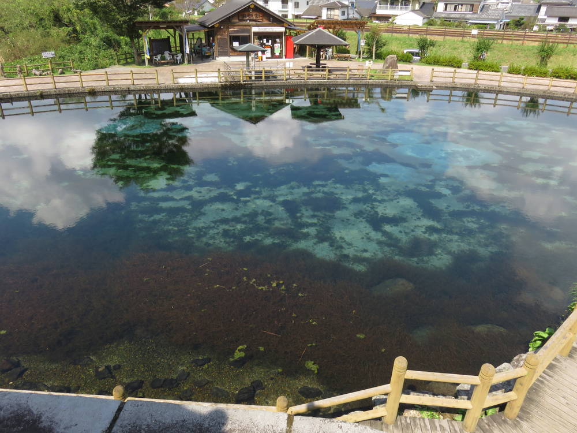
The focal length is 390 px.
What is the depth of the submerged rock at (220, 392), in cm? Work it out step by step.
Edge pixels: (211, 390), (229, 395)
Physical span ≈ 31.6 cm
Apparent span = √((229 - 211)² + (395 - 390)²) = 19 px
Distance = focal length · physical span / apparent span = 390 · 31.6 / 19 = 648.6 cm
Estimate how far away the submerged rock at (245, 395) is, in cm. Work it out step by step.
Edge pixels: (235, 394), (255, 394)
Physical span ≈ 33.7 cm
Apparent span = 255 - 235 = 20 px
Distance = focal length · physical span / apparent span = 390 · 33.7 / 20 = 657.2 cm
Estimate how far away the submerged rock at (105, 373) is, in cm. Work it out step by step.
Edge pixels: (94, 373), (112, 371)
Physical span ≈ 32.6 cm
Apparent span = √((112 - 94)² + (373 - 371)²) = 18 px
Distance = focal length · physical span / apparent span = 390 · 32.6 / 18 = 706.3 cm
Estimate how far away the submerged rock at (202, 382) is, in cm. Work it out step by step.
Edge pixels: (193, 383), (210, 382)
Physical span ≈ 28.6 cm
Apparent span = √((210 - 193)² + (383 - 382)²) = 17 px
Distance = focal length · physical span / apparent span = 390 · 28.6 / 17 = 656.1 cm
